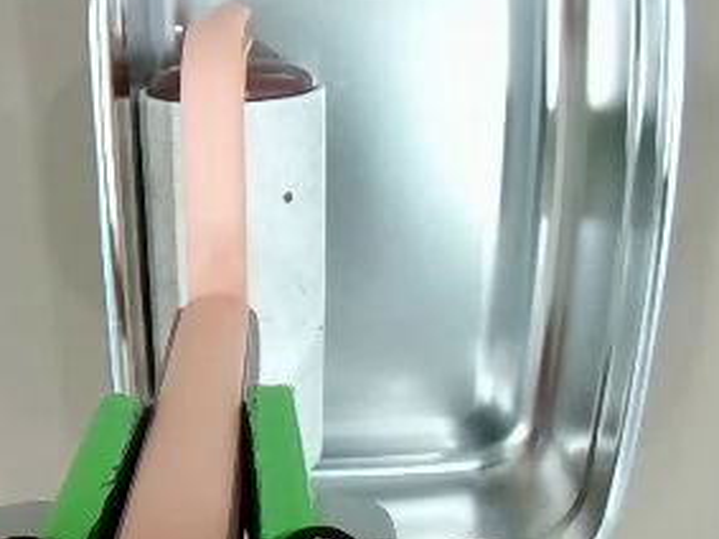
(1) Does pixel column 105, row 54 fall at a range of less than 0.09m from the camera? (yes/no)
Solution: no
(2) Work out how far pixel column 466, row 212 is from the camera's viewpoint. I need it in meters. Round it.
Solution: 0.26m
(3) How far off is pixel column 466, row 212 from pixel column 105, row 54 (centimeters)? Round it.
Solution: 12cm
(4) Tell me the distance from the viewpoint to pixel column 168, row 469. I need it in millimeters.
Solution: 127mm
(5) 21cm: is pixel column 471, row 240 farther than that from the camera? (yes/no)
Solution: yes
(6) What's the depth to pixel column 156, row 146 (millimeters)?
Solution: 195mm
